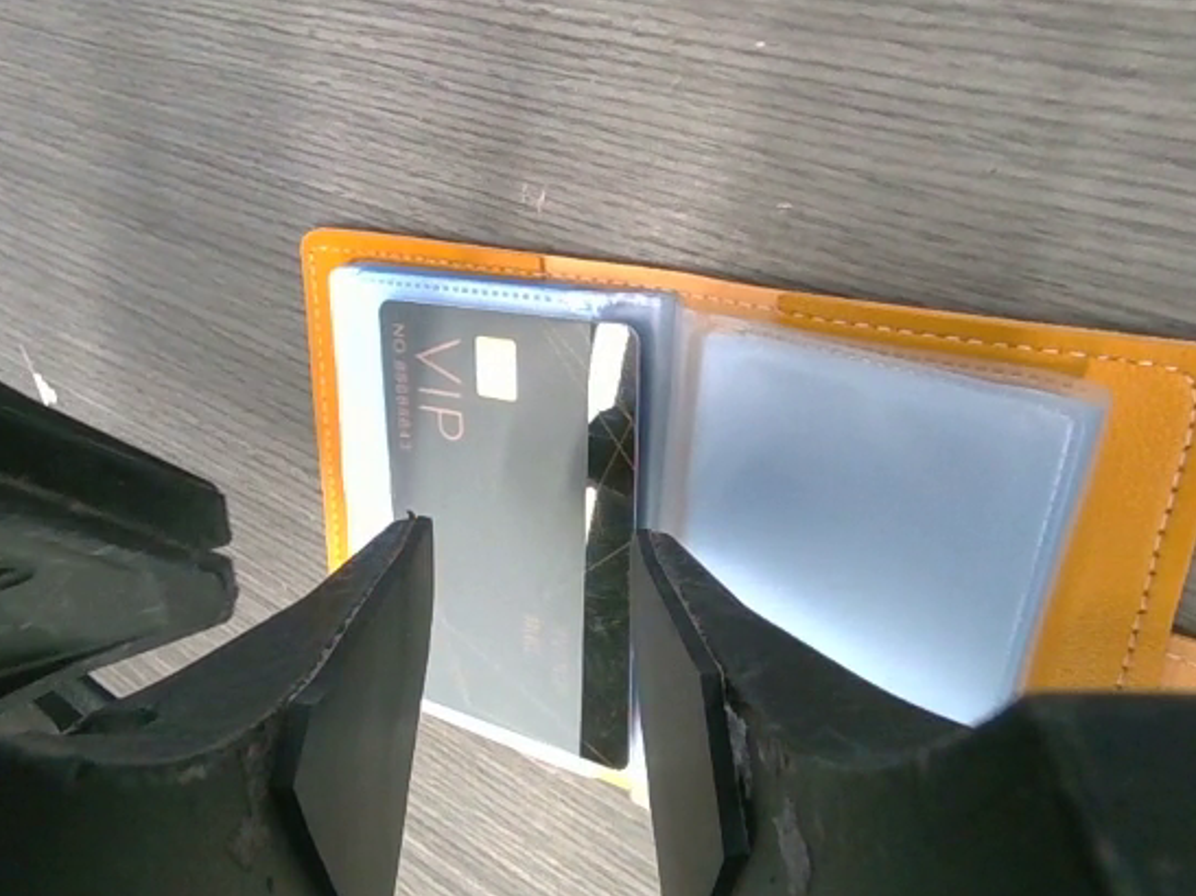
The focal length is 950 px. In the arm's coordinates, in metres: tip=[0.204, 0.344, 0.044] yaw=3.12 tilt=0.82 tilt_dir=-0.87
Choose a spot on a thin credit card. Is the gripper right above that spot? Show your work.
Thin credit card: at (506, 385)
Spot straight below the gripper: (590, 514)
Error right in the picture ≈ -0.017 m
Error up in the picture ≈ 0.021 m
Picture right, in the arm's axes = (cos(yaw), sin(yaw)) = (cos(3.12), sin(3.12)) = (-1.000, 0.022)
Picture up, in the arm's axes = (-sin(yaw), cos(yaw)) = (-0.022, -1.000)
Move = error right · picture right + error up · picture up = -0.017 · (-1.000, 0.022) + 0.021 · (-0.022, -1.000) = (0.017, -0.021) m
Goal = tip + move = (0.204, 0.344) + (0.017, -0.021) = (0.221, 0.323) m
Distance to move = √(0.017² + (-0.021)²) = 0.027 m
Lined up (within 0.02 m)? 0.027 ≥ 0.02, so no
